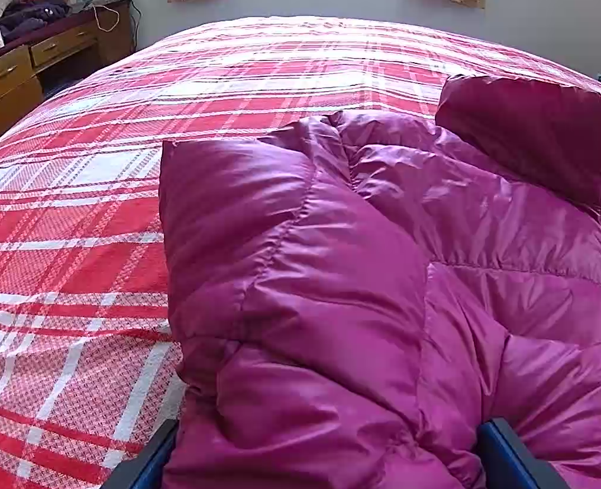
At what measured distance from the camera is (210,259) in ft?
0.292

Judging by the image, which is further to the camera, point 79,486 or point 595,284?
point 595,284

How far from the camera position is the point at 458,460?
0.071m

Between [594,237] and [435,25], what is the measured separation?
5.985 ft

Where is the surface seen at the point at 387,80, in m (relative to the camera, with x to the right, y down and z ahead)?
(0.089, -0.183, 0.364)

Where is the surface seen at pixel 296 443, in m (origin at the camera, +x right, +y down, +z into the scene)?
(-0.001, 0.035, 0.058)

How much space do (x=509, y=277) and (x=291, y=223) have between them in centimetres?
8.9

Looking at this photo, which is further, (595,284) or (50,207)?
(50,207)

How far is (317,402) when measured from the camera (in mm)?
62

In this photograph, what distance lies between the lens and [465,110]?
0.632 feet

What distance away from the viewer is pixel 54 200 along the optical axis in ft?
0.716

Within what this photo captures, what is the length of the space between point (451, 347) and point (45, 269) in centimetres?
20.0

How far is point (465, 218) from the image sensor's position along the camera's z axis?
0.134 meters

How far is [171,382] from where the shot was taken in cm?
11.6

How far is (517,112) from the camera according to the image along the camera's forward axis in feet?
0.551

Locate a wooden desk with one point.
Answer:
(9, 85)

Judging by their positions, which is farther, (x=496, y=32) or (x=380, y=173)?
(x=496, y=32)

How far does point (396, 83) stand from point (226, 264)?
348mm
